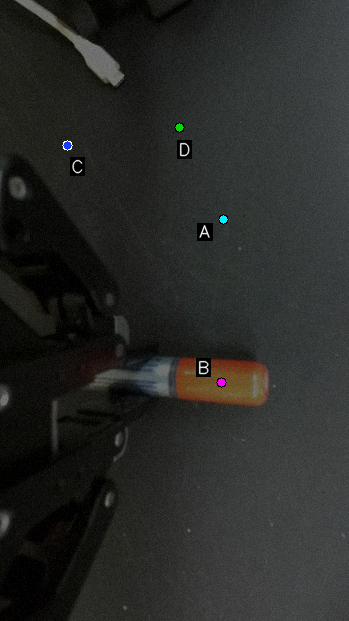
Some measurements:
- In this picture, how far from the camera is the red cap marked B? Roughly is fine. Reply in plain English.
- Roughly 146 mm.
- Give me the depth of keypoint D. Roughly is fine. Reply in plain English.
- 180 mm from the camera.
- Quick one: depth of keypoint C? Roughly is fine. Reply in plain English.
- Its depth is about 202 mm.
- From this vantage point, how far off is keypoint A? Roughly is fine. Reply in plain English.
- Approximately 171 mm.
